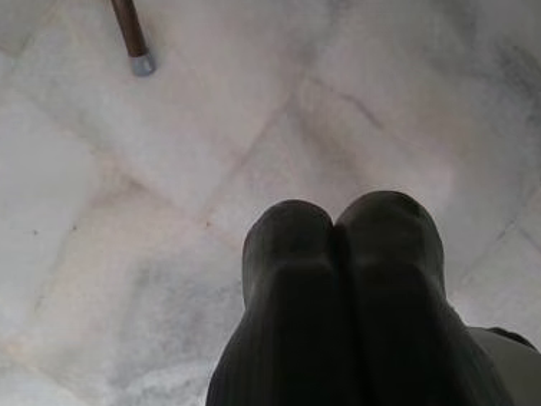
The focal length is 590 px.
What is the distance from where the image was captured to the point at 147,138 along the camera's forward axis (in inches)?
24.56

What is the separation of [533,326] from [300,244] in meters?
0.601

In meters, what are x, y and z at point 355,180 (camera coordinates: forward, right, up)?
(0.614, 0.089, 0.024)

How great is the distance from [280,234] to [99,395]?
2.035 feet

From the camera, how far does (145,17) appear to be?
0.614 metres

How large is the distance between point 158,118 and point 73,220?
0.145 meters

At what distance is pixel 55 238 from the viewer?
0.643 metres

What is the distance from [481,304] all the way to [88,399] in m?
0.436

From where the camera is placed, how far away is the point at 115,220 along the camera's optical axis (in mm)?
637

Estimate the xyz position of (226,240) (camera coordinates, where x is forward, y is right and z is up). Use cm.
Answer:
(62.6, -4.7, -4.0)

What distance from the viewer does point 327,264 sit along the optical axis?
0.075 metres

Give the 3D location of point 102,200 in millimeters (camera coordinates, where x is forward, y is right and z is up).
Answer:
(636, -180, 3)

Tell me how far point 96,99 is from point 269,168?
0.641 feet

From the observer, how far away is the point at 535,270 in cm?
60.2

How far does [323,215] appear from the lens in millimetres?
93

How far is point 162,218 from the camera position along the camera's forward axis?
632 millimetres

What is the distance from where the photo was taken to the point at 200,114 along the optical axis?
2.027 ft

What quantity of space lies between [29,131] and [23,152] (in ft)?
0.080
